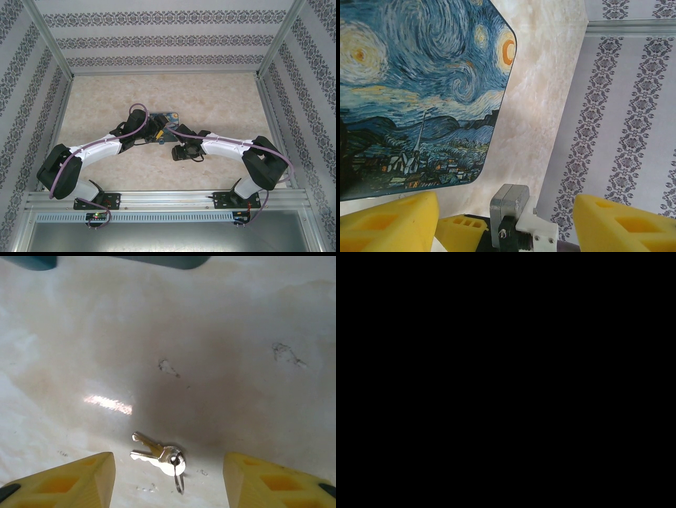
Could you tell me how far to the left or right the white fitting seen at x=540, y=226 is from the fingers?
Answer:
Right by 0.025 metres.
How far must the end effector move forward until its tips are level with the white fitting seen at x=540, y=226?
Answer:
About 0.034 metres.
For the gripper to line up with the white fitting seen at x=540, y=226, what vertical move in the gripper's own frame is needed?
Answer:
Down by 0.059 metres.
